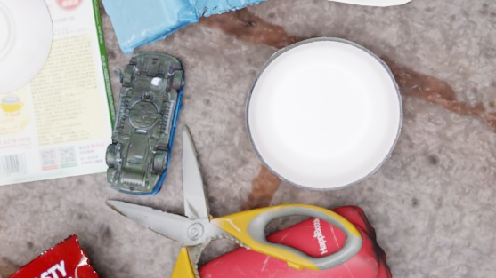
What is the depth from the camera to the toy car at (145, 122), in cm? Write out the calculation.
Opposite edges: (156, 52), (132, 194)
Actual span across the view ≈ 11.8 cm
Span in the image = √((156 − 132)² + (194 − 52)²) = 144 px
Focal length ≈ 820 px
Distance from the camera = focal length × actual span / span in the image = 820 × 11.8 / 144 = 67.2 cm
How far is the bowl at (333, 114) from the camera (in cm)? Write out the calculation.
Opposite edges: (245, 114), (403, 113)
Actual span across the view ≈ 12.2 cm
Span in the image = √((403 − 245)² + (114 − 113)²) = 158 px
Distance from the camera = focal length × actual span / span in the image = 820 × 12.2 / 158 = 63.3 cm
